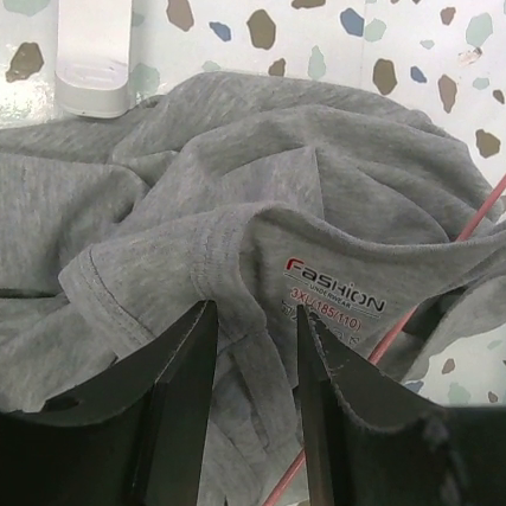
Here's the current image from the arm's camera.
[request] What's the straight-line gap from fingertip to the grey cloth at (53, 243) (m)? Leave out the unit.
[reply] 0.099
